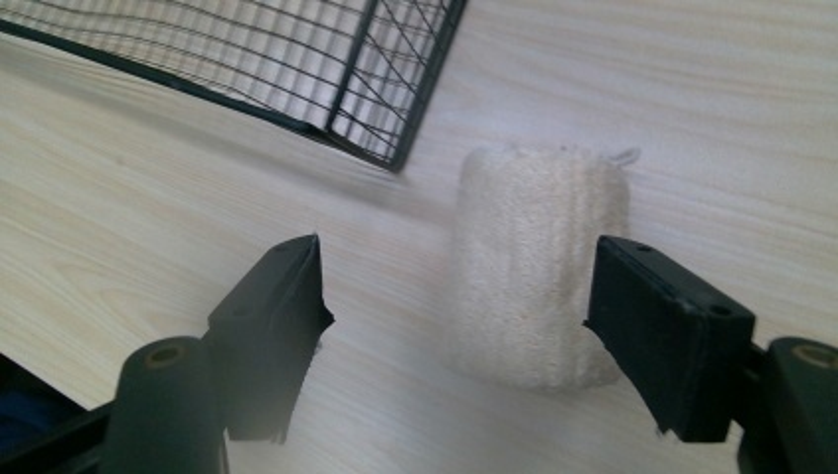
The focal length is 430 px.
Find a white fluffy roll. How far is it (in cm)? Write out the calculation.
Location: (542, 196)
Endpoints: (530, 387), (541, 150)
Size in pixels = √((541 − 530)² + (387 − 150)²) = 237 px
True size ≈ 7.8 cm
Depth = focal length × true size ÷ size in pixels = 430 × 7.8 ÷ 237 = 14.2 cm
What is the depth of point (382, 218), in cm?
21.2
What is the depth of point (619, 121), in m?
0.184
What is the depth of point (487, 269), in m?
0.147
